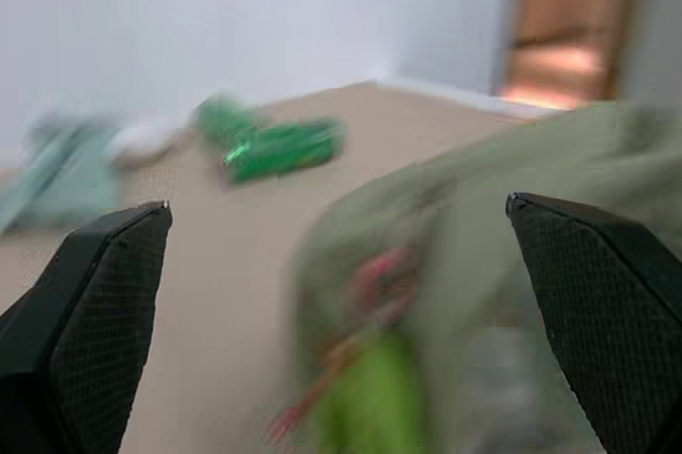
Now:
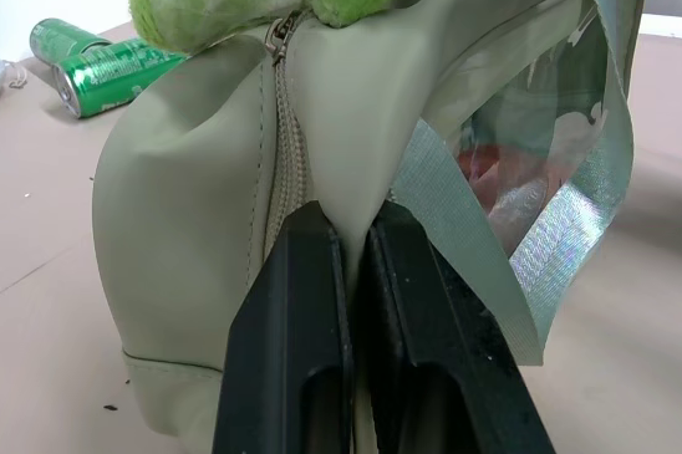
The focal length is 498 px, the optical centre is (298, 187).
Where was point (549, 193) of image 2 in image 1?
hidden
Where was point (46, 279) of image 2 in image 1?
[209, 312]
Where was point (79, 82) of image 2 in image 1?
[240, 155]
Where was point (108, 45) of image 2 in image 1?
[265, 127]
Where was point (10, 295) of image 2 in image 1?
[181, 319]
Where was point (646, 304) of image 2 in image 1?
out of view
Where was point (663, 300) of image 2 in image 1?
out of view
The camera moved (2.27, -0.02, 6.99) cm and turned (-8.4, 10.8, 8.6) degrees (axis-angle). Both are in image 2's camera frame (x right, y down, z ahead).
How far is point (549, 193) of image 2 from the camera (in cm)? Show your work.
Same point in image 1: hidden, so can't triangulate
Depth ≈ 21.0 cm
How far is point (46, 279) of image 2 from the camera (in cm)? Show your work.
Same point in image 1: (209, 312)
Lens distortion: small
Without the rotation = (209, 312) rotated by (8.4, -10.8, -8.6) degrees = (127, 260)
Parallax in x = 127 - 46 = 81 px
Pixels from centre = 127 - 298 = -171 px
Depth = (focal length · move right - pixels from centre · move ahead) / parallax = (498 · 2.27 - (-171) · 6.99) / 81 = (1130.46 - (-1195.29)) / 81 = 2325.75 / 81 = 28.7 cm
